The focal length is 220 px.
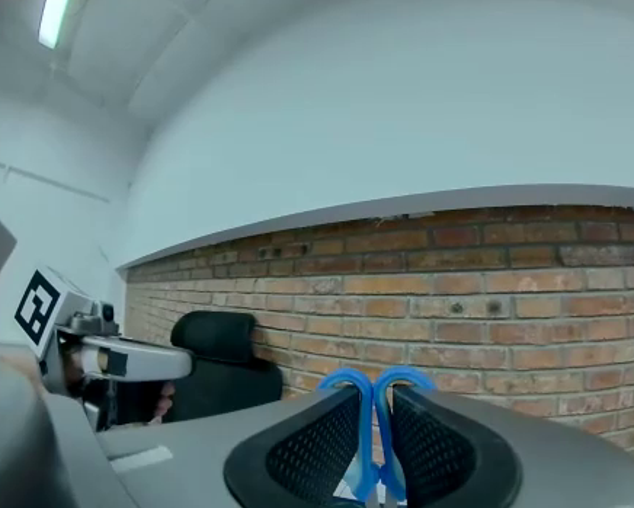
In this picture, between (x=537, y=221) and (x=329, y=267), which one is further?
(x=329, y=267)

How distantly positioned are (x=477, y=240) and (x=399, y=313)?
26.2 centimetres

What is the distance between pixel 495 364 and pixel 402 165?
1.605 feet

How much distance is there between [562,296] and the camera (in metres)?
0.280

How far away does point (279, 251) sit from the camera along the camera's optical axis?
775 millimetres

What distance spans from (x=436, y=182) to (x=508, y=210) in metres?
0.215

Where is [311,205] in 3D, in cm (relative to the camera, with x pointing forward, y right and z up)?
(54.0, -1.4, 11.6)

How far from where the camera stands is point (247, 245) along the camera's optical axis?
2.911 feet

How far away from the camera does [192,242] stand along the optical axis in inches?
36.09

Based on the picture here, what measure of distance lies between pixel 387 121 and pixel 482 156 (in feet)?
0.798

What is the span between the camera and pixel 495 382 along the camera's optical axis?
0.325 metres

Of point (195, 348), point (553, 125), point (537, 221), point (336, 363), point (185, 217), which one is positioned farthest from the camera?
point (185, 217)

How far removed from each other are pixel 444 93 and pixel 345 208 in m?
0.374

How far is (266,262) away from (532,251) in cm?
79.9

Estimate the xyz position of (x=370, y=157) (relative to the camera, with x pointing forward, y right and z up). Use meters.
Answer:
(0.480, 0.113, 0.223)

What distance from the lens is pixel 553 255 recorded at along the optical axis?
31.0 cm

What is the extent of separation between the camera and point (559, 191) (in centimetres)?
25.6

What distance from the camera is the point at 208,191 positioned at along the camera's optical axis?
86.9 cm

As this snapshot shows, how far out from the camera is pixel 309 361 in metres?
0.614

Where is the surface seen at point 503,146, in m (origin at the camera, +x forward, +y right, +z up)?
(0.314, 0.349, 0.229)

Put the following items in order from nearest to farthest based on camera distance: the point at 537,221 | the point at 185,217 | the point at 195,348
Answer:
the point at 537,221
the point at 195,348
the point at 185,217

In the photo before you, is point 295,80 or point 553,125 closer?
point 553,125

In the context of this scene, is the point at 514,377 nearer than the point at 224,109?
Yes
